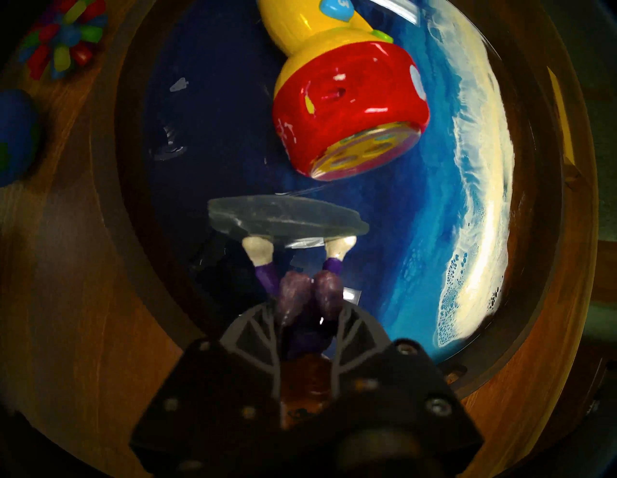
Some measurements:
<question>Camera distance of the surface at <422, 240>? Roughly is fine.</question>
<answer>Depth: 18 cm.</answer>
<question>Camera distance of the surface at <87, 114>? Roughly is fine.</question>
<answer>Depth: 13 cm.</answer>
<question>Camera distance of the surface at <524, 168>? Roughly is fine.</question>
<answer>Depth: 22 cm.</answer>
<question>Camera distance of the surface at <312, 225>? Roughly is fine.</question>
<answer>Depth: 10 cm.</answer>
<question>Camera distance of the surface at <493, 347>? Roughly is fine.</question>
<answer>Depth: 18 cm.</answer>
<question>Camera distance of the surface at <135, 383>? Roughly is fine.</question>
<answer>Depth: 14 cm.</answer>
